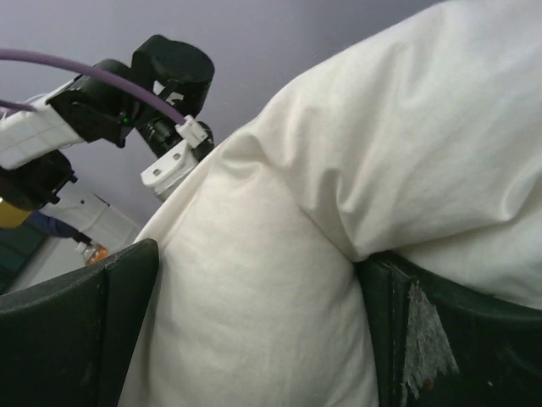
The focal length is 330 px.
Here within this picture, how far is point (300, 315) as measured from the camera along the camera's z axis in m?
0.116

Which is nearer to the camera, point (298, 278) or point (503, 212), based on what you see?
point (503, 212)

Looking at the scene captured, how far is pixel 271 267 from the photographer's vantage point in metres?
0.119

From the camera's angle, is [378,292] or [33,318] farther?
[378,292]

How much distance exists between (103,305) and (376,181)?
95 millimetres

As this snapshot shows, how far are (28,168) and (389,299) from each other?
0.539m

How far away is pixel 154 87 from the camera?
30.6 centimetres

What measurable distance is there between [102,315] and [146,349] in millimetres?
39

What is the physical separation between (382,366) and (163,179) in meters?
0.195

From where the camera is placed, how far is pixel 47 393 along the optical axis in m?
0.080

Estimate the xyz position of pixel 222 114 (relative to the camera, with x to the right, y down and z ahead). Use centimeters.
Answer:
(-11.4, -21.4, 77.1)

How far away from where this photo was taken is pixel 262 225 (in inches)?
4.85

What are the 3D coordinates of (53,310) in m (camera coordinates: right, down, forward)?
(-0.053, 0.025, 0.080)

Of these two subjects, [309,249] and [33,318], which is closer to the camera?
[33,318]

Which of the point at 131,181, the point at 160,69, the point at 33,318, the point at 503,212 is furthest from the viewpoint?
the point at 131,181

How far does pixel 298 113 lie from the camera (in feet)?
0.391

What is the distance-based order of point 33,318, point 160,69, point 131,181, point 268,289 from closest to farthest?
point 33,318
point 268,289
point 160,69
point 131,181

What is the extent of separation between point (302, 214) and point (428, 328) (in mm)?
57

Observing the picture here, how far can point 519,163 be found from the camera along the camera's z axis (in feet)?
0.312

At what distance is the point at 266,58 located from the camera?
694 millimetres

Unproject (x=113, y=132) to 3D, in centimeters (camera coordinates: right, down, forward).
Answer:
(-16.3, -7.6, 34.2)

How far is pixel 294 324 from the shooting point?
11.6cm
